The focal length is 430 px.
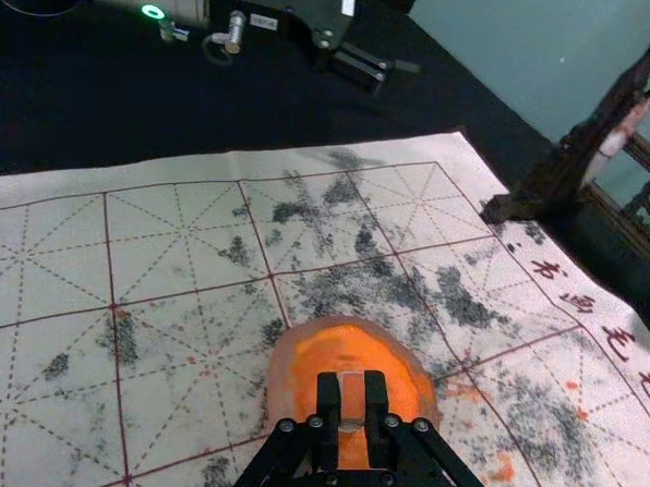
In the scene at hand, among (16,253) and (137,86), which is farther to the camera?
(137,86)

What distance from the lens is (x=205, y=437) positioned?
0.219 meters

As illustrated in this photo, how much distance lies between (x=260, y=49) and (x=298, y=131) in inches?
6.46

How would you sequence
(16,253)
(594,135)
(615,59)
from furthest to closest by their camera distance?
(615,59) > (594,135) > (16,253)

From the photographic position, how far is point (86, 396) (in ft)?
0.732

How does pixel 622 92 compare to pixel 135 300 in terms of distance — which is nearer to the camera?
pixel 135 300

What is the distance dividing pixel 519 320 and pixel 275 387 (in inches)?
7.12

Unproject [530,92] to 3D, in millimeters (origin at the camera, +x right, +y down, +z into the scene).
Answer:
(242, -178, 501)

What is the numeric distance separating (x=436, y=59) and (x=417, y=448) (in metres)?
0.567

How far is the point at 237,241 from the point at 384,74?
6.06 inches

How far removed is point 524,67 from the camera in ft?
1.656

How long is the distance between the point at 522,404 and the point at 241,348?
0.172 meters

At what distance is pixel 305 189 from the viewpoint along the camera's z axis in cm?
36.3

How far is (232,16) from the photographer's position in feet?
0.938

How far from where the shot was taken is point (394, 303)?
0.973ft

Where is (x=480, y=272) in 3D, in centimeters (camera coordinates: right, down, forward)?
(12.0, 2.3, 32.9)

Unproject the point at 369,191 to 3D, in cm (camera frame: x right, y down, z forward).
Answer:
(3.9, -4.5, 37.4)

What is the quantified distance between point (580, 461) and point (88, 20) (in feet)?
1.997

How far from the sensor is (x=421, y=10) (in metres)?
0.662

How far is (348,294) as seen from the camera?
0.296 metres

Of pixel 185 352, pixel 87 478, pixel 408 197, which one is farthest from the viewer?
pixel 408 197

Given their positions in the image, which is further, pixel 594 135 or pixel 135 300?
pixel 594 135

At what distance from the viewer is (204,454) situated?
21.4cm
